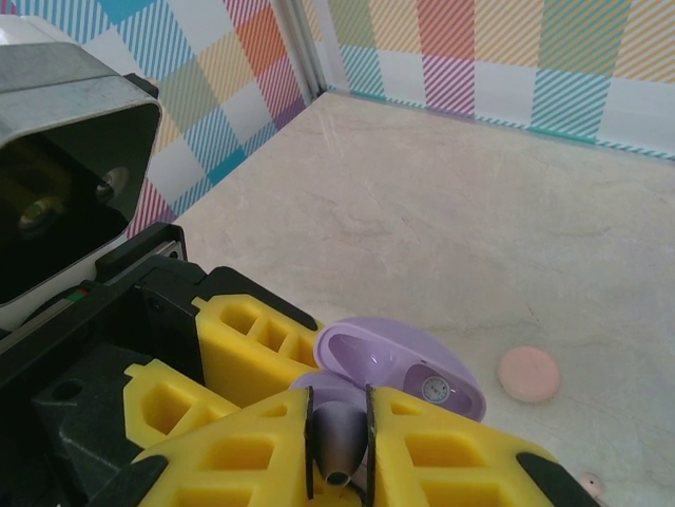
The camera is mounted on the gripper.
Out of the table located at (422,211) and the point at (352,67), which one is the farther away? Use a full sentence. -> Of the table located at (422,211) and the point at (352,67), the one sitting further away is the point at (352,67).
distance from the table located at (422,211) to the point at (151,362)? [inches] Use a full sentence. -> Between the table located at (422,211) and the point at (151,362), the distance is 18.5 in.
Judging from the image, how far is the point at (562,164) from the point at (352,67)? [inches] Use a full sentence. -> The actual distance between the point at (562,164) and the point at (352,67) is close to 16.2 in.
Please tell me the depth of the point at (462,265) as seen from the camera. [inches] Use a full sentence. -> The estimated depth of the point at (462,265) from the camera is 18.4 in.
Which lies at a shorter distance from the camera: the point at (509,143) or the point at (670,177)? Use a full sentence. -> Between the point at (509,143) and the point at (670,177), the one more in the foreground is the point at (670,177).
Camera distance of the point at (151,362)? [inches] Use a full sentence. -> The point at (151,362) has a depth from the camera of 3.9 in.
